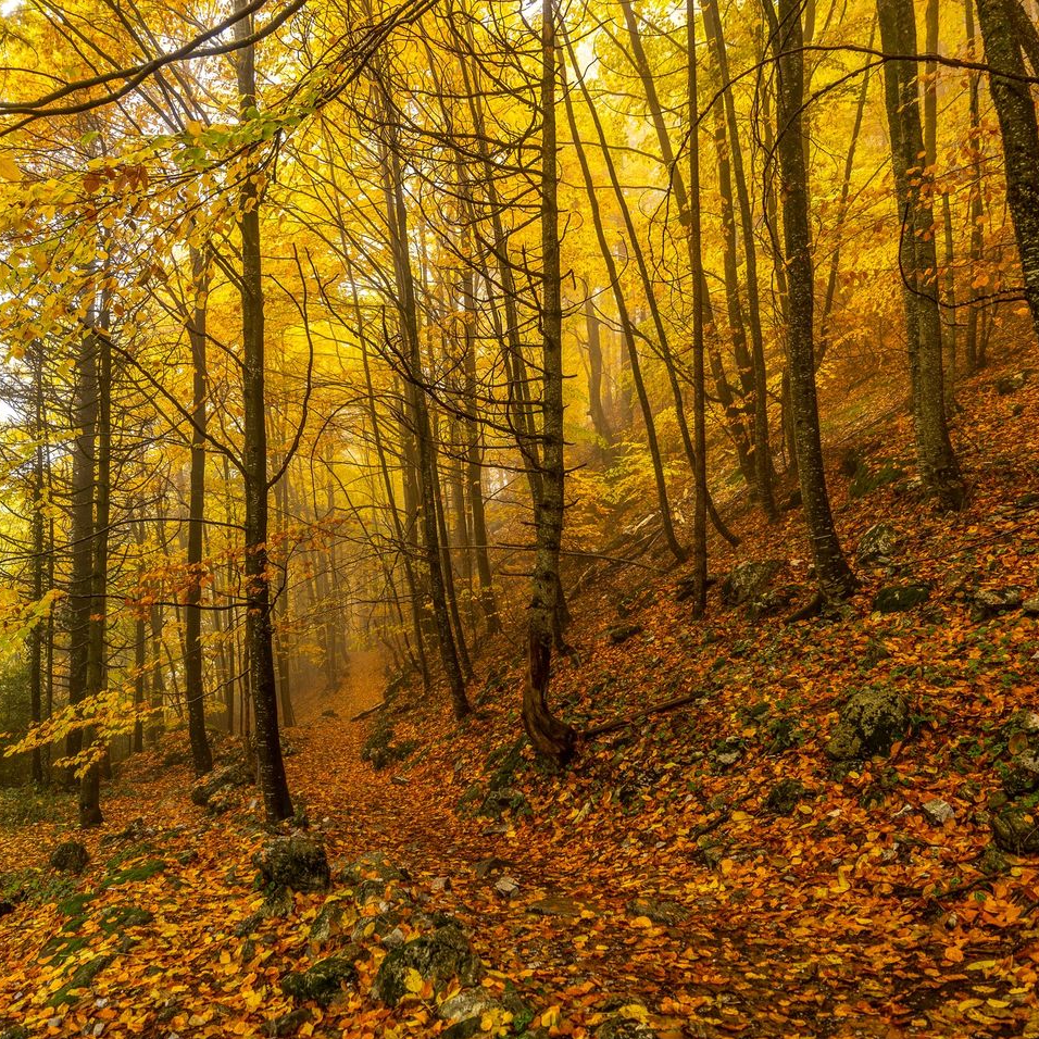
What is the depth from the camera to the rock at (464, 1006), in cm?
344.7
